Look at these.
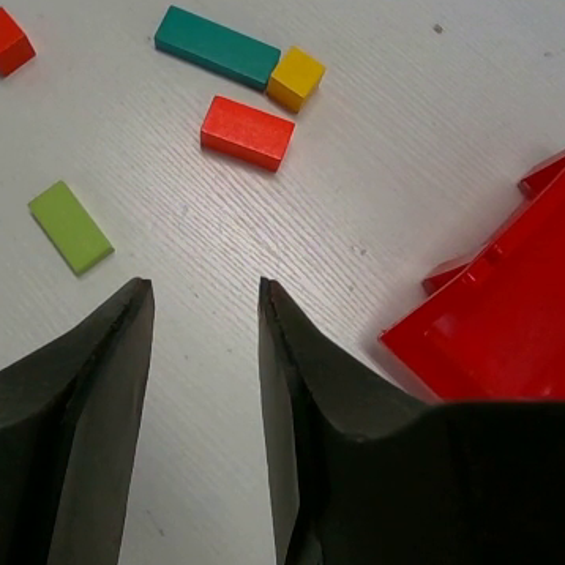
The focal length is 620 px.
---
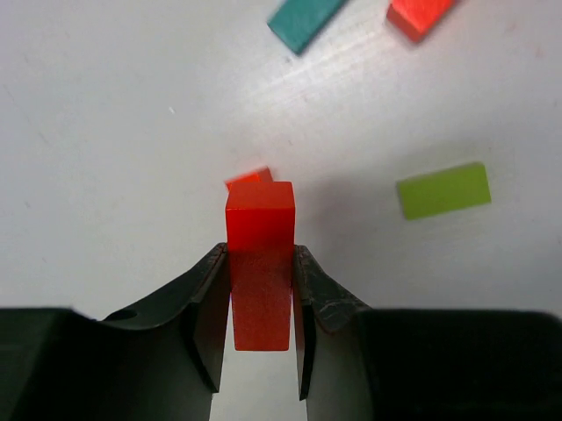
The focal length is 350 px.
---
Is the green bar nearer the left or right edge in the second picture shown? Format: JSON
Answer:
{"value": "right"}
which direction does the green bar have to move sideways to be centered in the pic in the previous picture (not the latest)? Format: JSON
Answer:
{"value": "right"}
